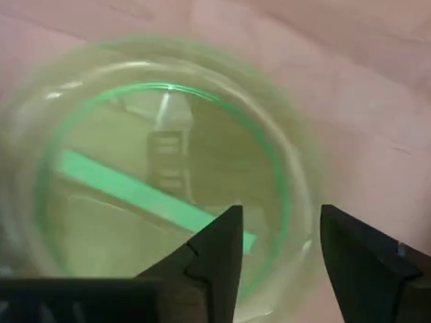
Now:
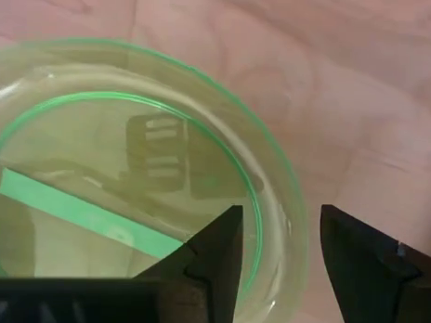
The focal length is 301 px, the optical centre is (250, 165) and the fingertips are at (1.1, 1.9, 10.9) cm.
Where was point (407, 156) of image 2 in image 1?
[409, 141]
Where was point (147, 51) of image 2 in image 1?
[197, 49]
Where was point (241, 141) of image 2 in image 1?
[276, 127]
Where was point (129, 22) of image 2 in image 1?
[185, 27]
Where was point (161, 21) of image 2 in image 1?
[210, 26]
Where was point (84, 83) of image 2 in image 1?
[141, 76]
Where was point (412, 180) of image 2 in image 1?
[415, 162]
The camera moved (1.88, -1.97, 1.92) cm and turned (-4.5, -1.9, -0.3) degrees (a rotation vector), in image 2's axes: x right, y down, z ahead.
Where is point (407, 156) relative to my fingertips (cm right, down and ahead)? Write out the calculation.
In image 1: (409, 141)
Lens distortion: small
Corrected for the turn = (409, 141) rotated by (4.5, 1.9, 0.3) degrees = (424, 117)
Disparity in y = 117 - 156 = -39 px
Pixels from centre = 117 - 165 = -48 px
Depth = (focal length * move down - pixels from centre * move ahead) / disparity = (301 * (-1.97) - (-48) * 1.92) / (-39) = (-592.97 - (-92.16)) / (-39) = -500.81 / (-39) = 12.8 cm
Right of the camera = (x - centre x) * depth / focal length = (407 - 250) * 12.8 / 301 = 6.7 cm
Down from the camera = (y - centre y) * depth / focal length = (156 - 165) * 12.8 / 301 = -0.4 cm
From the fingertips = (right, down, depth) - fingertips = (6.7, -0.4, 12.8) - (1.1, 1.9, 10.9) = (5.6, -2.3, 1.9) cm
Is that point where the fingertips would close? no
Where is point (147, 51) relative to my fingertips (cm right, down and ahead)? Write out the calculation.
In image 1: (197, 49)
Lens distortion: small
Corrected for the turn = (197, 49) rotated by (4.5, 1.9, 0.3) degrees = (206, 21)
Disparity in x = 206 - 147 = 59 px
Pixels from centre = 206 - 250 = -44 px
Depth = (focal length * move right - pixels from centre * move ahead) / disparity = (301 * 1.88 - (-44) * 1.92) / 59 = (565.88 - (-84.48)) / 59 = 650.36 / 59 = 11.0 cm
Right of the camera = (x - centre x) * depth / focal length = (147 - 250) * 11.0 / 301 = -3.8 cm
Down from the camera = (y - centre y) * depth / focal length = (51 - 165) * 11.0 / 301 = -4.2 cm
From the fingertips = (right, down, depth) - fingertips = (-3.8, -4.2, 11.0) - (1.1, 1.9, 10.9) = (-4.9, -6.1, 0.1) cm
Is that point where the fingertips would close? no
